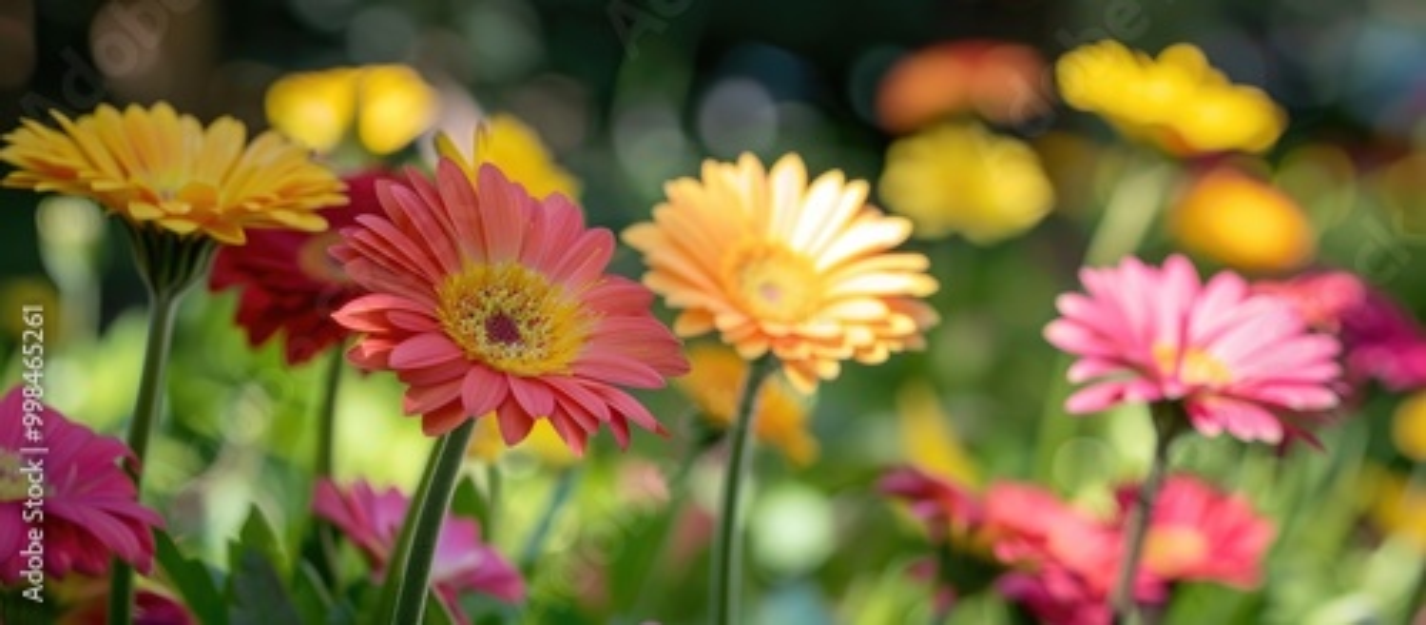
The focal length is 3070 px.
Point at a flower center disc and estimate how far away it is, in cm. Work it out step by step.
Position in the image: (511, 321)
Edges: (437, 292), (583, 343)
Size in the image = sqrt((583 - 437)^2 + (343 - 292)^2) = 155 px
Actual size ≈ 4.2 cm
Distance from the camera = focal length * actual size / size in the image = 3070 * 4.2 / 155 = 83.2 cm
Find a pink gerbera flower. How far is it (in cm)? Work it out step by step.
Position in the image: (503, 309)
Edges: (346, 229), (657, 386)
Size in the image = sqrt((657 - 346)^2 + (386 - 229)^2) = 348 px
Actual size ≈ 9.3 cm
Distance from the camera = focal length * actual size / size in the image = 3070 * 9.3 / 348 = 82.0 cm
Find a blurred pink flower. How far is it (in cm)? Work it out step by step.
Position in the image: (1193, 349)
Edges: (1062, 315), (1336, 395)
Size in the image = sqrt((1336 - 1062)^2 + (395 - 315)^2) = 285 px
Actual size ≈ 8.9 cm
Distance from the camera = focal length * actual size / size in the image = 3070 * 8.9 / 285 = 95.9 cm
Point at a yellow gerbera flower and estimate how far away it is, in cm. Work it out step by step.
Position in the image: (785, 266)
Edges: (631, 226), (934, 318)
Size in the image = sqrt((934 - 631)^2 + (318 - 226)^2) = 317 px
Actual size ≈ 9.5 cm
Distance from the camera = focal length * actual size / size in the image = 3070 * 9.5 / 317 = 92.0 cm
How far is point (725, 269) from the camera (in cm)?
91.8
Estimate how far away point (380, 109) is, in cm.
129.4
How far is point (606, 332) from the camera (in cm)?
83.9
